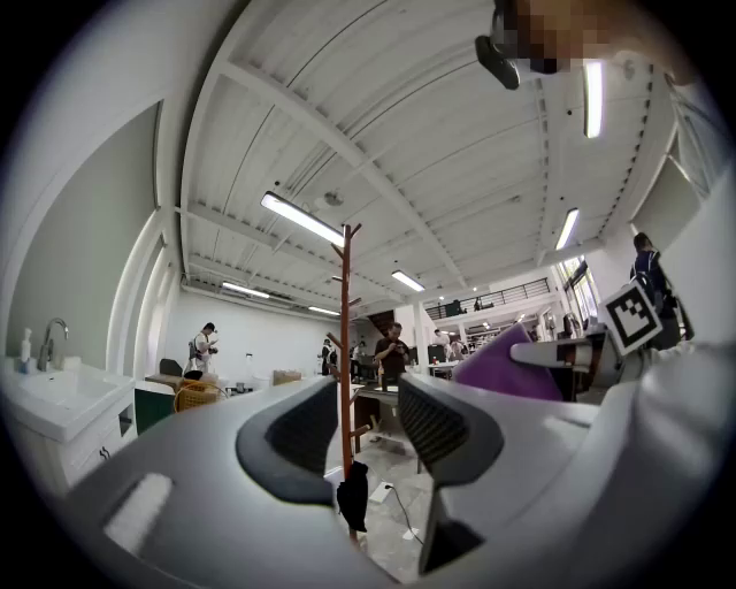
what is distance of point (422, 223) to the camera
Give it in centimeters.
223.9 cm
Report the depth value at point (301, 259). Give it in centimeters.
282.4 cm
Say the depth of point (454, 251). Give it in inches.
119.6 in
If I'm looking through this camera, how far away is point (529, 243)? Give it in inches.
106.0 in
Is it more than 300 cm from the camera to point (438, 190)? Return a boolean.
false
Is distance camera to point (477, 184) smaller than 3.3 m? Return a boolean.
true
